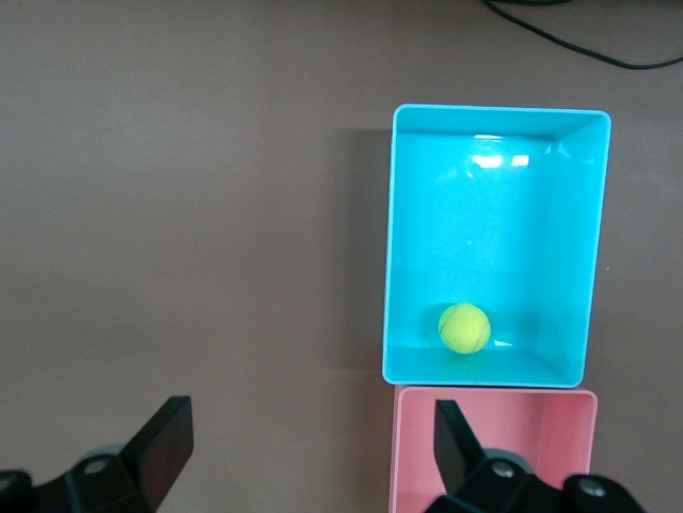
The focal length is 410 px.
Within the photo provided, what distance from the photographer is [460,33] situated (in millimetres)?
536

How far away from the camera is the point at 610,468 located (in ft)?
1.993

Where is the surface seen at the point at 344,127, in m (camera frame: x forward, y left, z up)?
(0.549, 0.000, 0.174)

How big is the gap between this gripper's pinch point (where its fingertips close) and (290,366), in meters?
0.439

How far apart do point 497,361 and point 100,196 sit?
1.906 ft

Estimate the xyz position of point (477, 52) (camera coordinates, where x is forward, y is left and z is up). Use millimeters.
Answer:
(539, -175, 270)

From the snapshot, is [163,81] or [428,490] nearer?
[163,81]

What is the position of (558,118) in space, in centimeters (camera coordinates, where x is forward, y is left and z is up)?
(47.4, -24.8, 16.2)

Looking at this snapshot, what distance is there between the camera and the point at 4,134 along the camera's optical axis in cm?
54.9

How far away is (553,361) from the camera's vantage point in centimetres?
53.7

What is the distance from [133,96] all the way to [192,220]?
0.179m

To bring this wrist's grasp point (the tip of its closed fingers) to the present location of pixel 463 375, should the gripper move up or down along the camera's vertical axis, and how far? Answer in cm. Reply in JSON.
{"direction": "down", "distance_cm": 8.5}

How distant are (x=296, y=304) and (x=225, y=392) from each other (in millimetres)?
166

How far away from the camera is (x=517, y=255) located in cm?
56.8

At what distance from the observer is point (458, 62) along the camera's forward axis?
0.540 metres

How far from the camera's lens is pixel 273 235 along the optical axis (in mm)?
566

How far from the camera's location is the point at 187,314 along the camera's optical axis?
0.579m

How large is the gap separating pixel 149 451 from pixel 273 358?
480mm

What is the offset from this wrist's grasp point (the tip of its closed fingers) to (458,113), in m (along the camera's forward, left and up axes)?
(0.308, -0.142, 0.225)

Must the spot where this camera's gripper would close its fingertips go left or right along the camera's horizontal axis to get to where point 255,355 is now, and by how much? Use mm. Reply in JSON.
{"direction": "left", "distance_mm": 115}

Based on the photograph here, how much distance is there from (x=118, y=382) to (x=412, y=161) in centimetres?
51.8

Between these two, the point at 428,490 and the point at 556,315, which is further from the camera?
the point at 428,490

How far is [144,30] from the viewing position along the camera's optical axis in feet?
1.751

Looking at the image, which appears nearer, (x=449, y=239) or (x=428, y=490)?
(x=449, y=239)

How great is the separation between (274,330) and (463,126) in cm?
37.0
